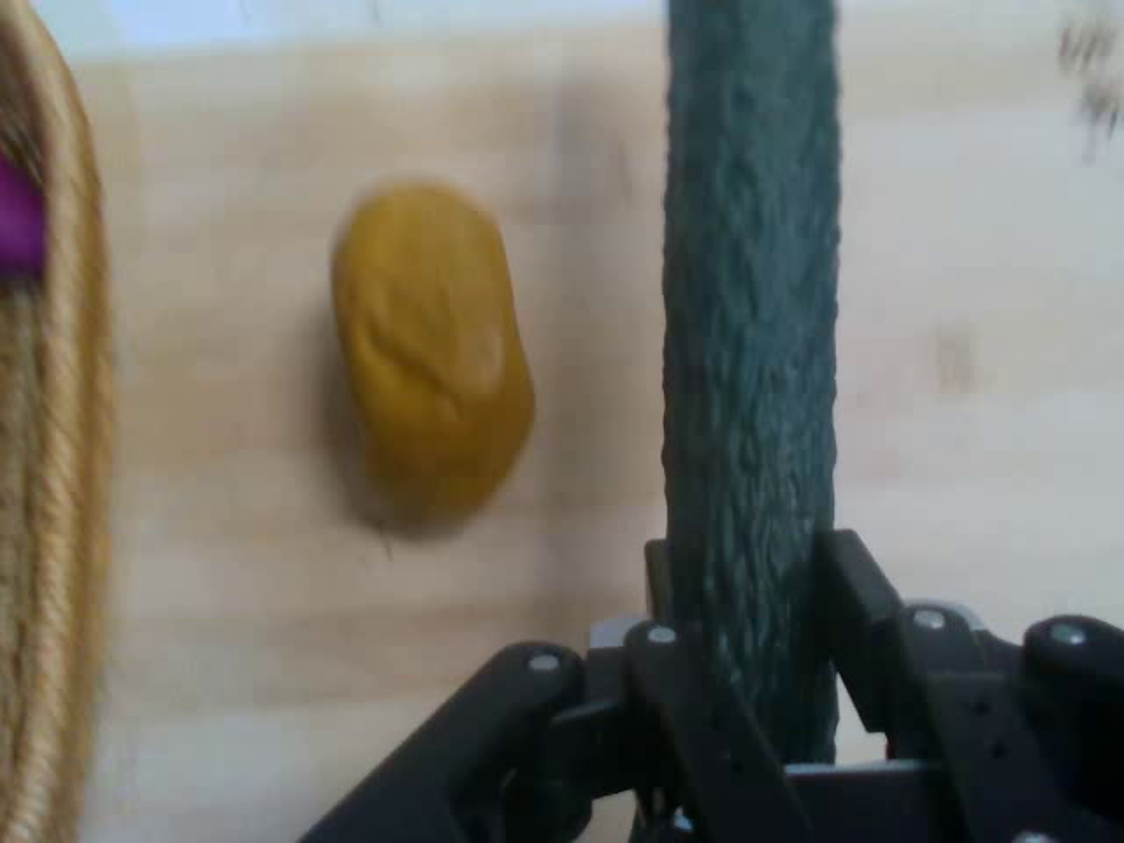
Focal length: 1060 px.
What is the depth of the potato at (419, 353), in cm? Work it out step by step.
Actual size ≈ 4.7 cm
Edge pixels: (345, 367), (519, 335)
Apparent size = √((519 - 345)² + (367 - 335)²) = 177 px
Depth = focal length × actual size / apparent size = 1060 × 4.7 / 177 = 28.1 cm
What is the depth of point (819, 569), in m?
0.170
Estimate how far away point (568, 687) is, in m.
0.130
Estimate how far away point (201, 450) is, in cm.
31.3
